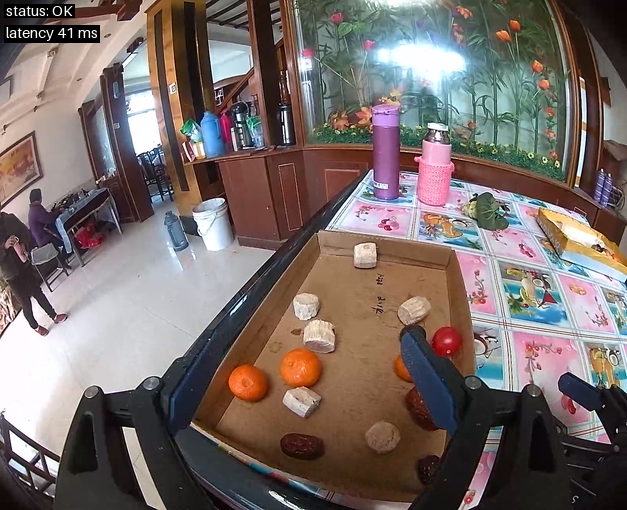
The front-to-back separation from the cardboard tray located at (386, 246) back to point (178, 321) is 96.9 cm.
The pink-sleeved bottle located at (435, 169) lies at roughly 44.3 cm from the camera.
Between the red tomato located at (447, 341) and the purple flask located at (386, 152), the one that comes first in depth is the red tomato.
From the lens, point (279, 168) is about 146.4 cm away.
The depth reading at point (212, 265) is 175.0 cm.
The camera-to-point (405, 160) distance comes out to 120.3 cm.
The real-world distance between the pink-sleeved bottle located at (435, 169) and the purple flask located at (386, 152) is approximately 11.5 cm.
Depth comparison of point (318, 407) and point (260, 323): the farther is point (260, 323).
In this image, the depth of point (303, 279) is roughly 32.4 cm.
